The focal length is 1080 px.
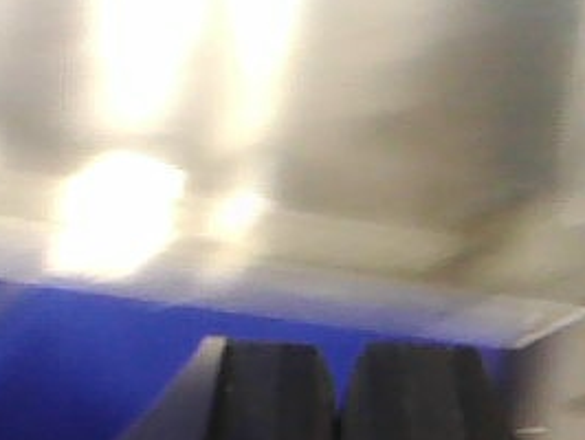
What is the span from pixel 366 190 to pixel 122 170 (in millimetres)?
65

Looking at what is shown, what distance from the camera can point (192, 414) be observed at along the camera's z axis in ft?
0.323

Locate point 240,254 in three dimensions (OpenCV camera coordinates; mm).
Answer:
(-13, 9, 282)

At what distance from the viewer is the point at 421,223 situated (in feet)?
0.947

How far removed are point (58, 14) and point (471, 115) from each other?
4.29 inches

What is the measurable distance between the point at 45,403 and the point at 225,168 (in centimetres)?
69.9

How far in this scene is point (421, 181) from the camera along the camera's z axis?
0.282m

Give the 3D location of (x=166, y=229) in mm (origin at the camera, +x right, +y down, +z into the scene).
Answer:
(-33, 3, 285)

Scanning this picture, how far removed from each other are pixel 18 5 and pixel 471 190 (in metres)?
0.127

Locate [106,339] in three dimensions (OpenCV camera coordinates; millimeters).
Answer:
(-153, 99, 905)

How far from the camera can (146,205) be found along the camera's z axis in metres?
0.287

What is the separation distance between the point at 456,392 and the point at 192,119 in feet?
0.616

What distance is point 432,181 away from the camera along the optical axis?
0.928ft

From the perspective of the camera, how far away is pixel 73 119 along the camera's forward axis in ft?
0.938

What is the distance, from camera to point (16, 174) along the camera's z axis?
0.953 ft

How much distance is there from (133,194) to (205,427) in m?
0.196

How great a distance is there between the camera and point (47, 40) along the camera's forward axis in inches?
11.06

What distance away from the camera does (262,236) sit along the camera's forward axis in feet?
0.929
